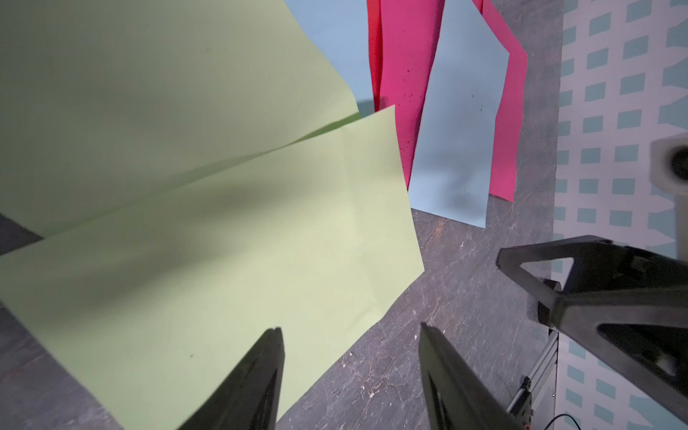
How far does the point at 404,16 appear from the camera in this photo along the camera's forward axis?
192 millimetres

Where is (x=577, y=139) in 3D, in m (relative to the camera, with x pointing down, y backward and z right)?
(-0.140, -0.522, 0.501)

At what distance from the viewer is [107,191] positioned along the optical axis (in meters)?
0.099

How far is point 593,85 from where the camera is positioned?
1.620 feet

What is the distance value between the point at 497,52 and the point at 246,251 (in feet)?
1.129

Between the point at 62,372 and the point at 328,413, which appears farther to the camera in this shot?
the point at 328,413

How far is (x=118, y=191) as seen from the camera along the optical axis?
0.101 m

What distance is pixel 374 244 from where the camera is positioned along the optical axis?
0.625 feet

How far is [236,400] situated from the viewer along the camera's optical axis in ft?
0.202

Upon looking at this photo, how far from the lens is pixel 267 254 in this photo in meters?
0.141

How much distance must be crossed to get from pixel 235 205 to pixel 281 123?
1.99 inches

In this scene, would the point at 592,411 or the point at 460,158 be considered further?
the point at 592,411

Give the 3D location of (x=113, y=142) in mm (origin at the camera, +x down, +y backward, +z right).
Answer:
(-25, -99, -96)

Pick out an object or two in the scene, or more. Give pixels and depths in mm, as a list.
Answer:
- light blue sheet [458, 130]: 254 mm
- magenta sheet [402, 74]: 196 mm

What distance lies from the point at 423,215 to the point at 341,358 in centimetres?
13.7

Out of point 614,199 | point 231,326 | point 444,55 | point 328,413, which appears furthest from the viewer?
point 614,199

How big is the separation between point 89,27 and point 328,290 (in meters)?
0.166

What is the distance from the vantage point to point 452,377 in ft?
0.223
